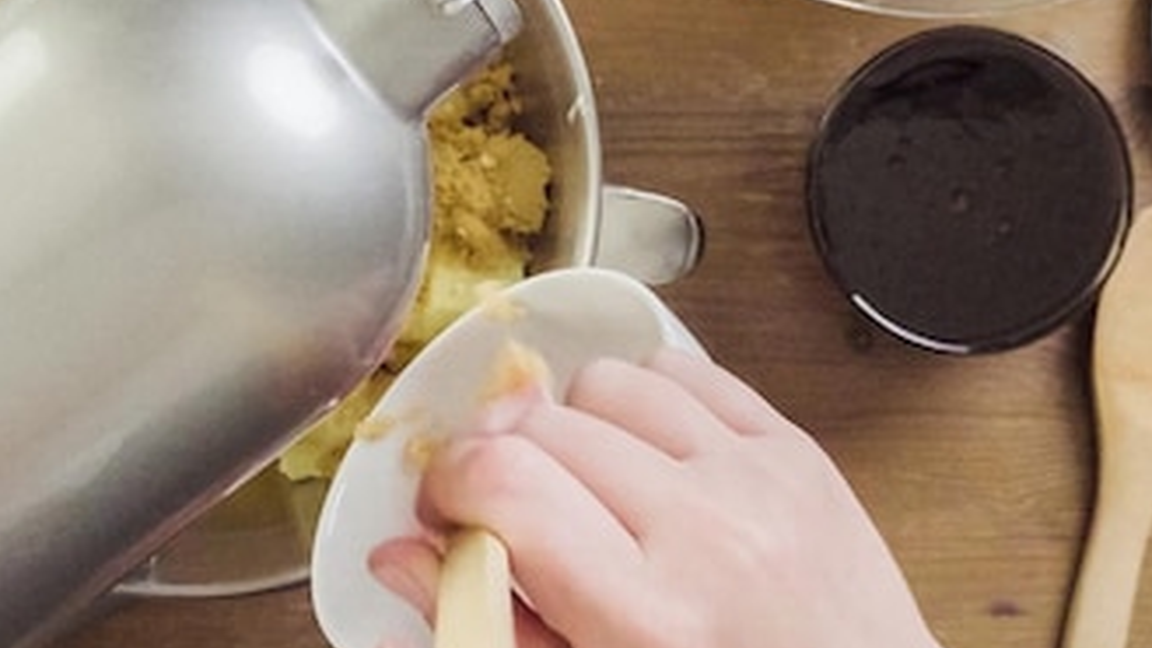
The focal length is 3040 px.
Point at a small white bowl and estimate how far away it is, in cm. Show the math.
Position in the image: (442, 411)
Edges: (313, 604), (604, 271)
Apparent size = √((604 − 313)² + (604 − 271)²) = 442 px
Physical size ≈ 12.6 cm
Distance from the camera = focal length × physical size / apparent size = 3040 × 12.6 / 442 = 86.7 cm
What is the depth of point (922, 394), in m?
0.973
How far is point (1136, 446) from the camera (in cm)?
95.9
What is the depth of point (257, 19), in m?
0.756
